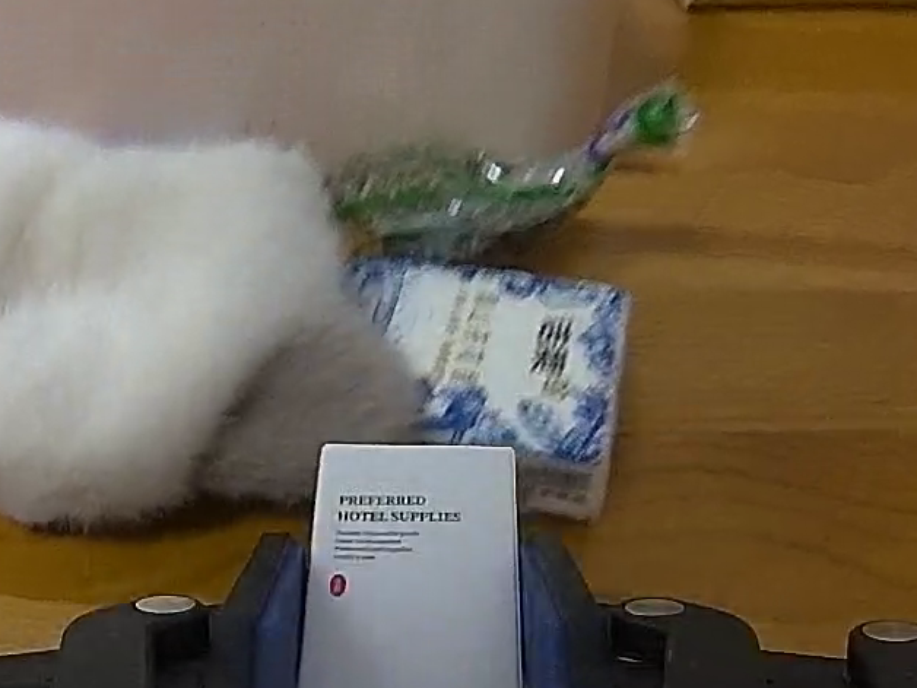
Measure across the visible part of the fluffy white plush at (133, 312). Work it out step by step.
Actual size ≈ 6.8 cm
Opposite edges: (116, 148), (155, 512)
Size in pixels = √((155 − 116)² + (512 − 148)²) = 366 px
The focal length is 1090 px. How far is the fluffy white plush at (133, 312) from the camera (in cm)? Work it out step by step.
Depth = focal length × actual size / size in pixels = 1090 × 6.8 / 366 = 20.3 cm
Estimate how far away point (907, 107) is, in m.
0.33
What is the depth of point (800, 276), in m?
0.26
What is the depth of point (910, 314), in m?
0.25
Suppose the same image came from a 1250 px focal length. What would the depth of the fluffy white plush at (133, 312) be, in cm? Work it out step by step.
Depth = focal length × actual size / size in pixels = 1250 × 6.8 / 366 = 23.2 cm
